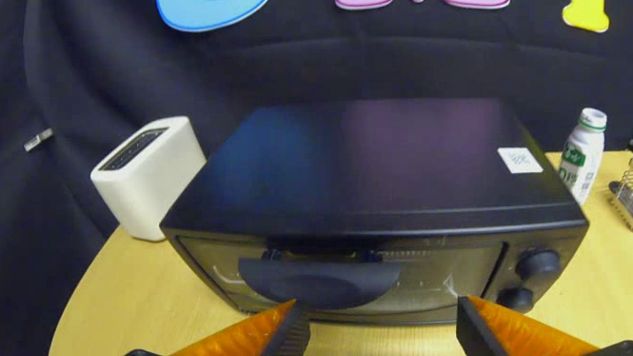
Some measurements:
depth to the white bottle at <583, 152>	29 centimetres
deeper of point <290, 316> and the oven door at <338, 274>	the oven door at <338, 274>
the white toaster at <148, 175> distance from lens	43 centimetres
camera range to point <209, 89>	65 centimetres
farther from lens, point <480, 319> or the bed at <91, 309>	bed not visible
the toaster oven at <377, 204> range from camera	20 centimetres
